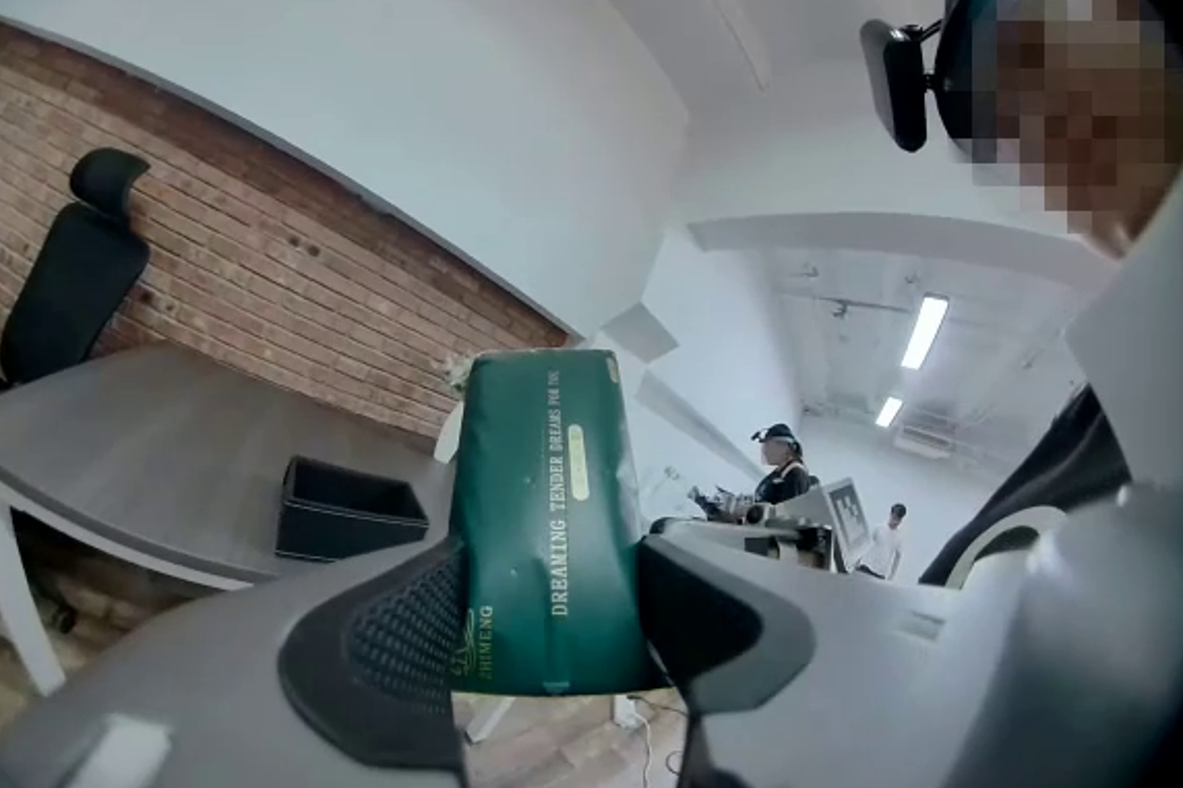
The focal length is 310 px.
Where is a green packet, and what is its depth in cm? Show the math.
Position in the image: (547, 503)
Endpoints: (451, 523), (638, 523)
Size in the image = 638 - 451 = 187 px
True size ≈ 5.5 cm
Distance from the camera = focal length × true size / size in the image = 310 × 5.5 / 187 = 9.1 cm
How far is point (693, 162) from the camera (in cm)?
130.6
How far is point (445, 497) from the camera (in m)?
0.726
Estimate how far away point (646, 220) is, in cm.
132.7
